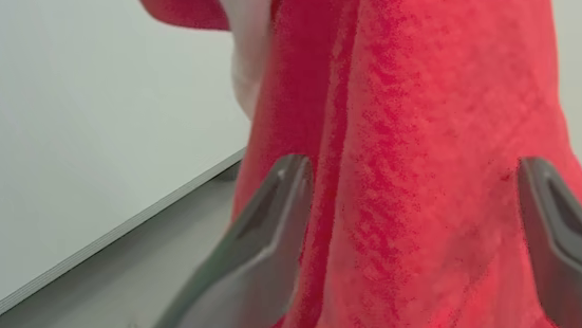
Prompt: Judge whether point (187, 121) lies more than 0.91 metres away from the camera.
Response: No

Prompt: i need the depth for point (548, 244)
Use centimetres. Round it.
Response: About 8 centimetres

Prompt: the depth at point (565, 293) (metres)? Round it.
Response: About 0.08 metres

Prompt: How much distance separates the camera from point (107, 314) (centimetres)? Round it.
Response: About 70 centimetres

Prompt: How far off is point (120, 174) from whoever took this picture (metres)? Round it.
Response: About 0.67 metres

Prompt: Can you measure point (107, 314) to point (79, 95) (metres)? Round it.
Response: About 0.28 metres

